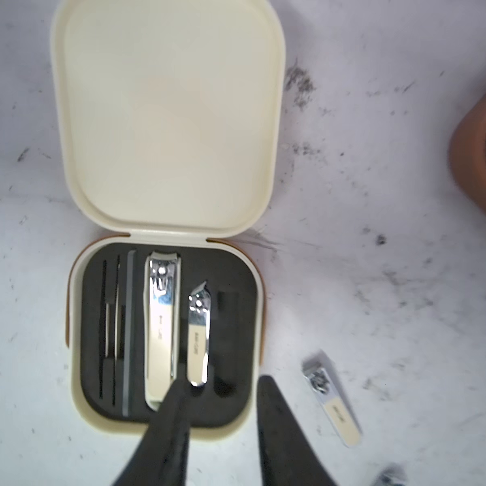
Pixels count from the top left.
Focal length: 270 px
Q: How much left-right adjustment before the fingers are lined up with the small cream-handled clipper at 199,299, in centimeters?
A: 1.3 cm to the left.
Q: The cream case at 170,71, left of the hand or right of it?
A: Left.
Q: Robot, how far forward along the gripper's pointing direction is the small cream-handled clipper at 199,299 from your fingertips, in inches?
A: 2.4 in.
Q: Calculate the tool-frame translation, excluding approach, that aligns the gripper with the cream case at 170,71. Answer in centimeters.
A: 2.6 cm to the left and 9.6 cm up.
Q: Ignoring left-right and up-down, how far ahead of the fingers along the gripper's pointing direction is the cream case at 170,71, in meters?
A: 0.090 m.
